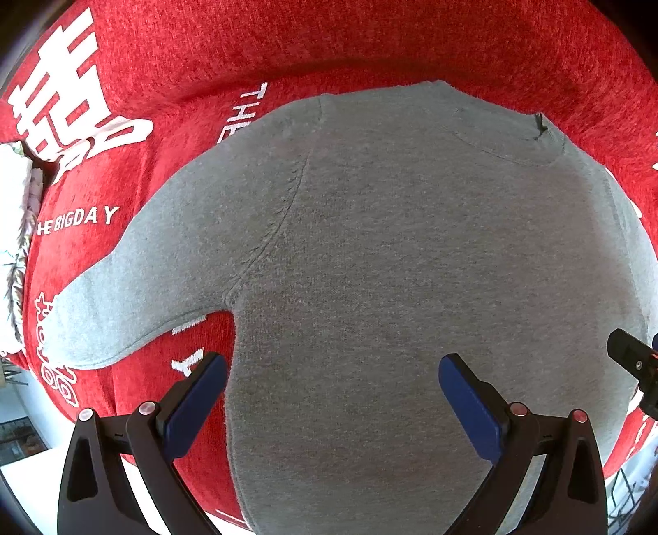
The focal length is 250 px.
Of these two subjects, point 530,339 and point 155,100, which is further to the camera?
point 155,100

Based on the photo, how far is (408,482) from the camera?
0.123 metres

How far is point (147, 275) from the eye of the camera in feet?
0.605

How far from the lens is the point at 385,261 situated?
15.8cm

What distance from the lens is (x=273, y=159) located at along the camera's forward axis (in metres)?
0.178

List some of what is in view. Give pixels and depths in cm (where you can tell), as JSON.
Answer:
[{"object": "red cloth", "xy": [329, 41]}, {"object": "small grey T-shirt", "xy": [391, 268], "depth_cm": 15.7}]

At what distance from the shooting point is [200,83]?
19.6 centimetres

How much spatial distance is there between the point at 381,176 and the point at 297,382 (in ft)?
0.492

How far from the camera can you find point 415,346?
0.474ft

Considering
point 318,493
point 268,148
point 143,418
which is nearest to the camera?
point 143,418

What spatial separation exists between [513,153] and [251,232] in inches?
8.96

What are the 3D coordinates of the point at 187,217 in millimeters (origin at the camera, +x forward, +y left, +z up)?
(184, 120, 51)

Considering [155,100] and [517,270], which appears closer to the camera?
[517,270]

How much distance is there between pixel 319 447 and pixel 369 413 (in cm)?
4.1

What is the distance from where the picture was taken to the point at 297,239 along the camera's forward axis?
0.168 meters

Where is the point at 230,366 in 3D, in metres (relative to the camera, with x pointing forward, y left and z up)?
(0.166, 0.072, -0.063)

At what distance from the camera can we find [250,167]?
0.181 m

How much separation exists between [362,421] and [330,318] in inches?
2.72
